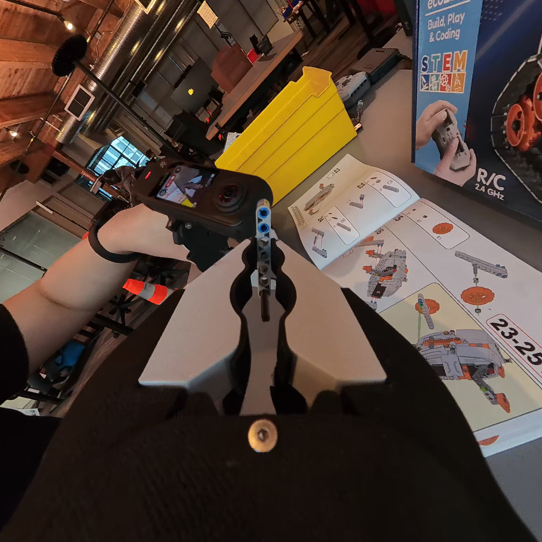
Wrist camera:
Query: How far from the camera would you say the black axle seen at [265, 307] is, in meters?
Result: ~0.143 meters
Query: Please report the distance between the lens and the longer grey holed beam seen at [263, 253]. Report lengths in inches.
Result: ~5.4 inches
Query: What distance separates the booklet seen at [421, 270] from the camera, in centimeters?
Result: ~20.6 centimeters
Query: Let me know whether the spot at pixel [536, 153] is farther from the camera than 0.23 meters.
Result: nope
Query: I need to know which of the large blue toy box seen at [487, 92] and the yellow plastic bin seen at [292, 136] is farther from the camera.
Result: the yellow plastic bin
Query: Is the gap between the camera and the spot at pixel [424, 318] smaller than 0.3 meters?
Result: yep
